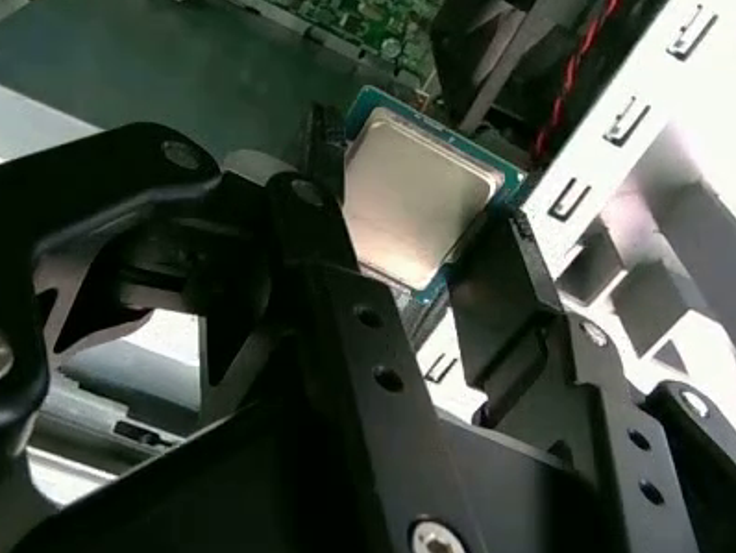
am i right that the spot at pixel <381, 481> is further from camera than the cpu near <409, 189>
No
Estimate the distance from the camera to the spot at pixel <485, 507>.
8.0 cm
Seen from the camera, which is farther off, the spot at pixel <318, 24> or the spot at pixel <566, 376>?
The spot at pixel <318, 24>
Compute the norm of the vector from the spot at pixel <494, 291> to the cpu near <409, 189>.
2.7 cm
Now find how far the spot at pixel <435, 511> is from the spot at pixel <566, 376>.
4.9 cm
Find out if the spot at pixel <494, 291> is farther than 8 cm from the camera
Yes
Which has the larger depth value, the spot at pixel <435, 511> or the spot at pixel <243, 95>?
The spot at pixel <243, 95>
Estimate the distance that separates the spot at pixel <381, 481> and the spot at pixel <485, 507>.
1.8 cm
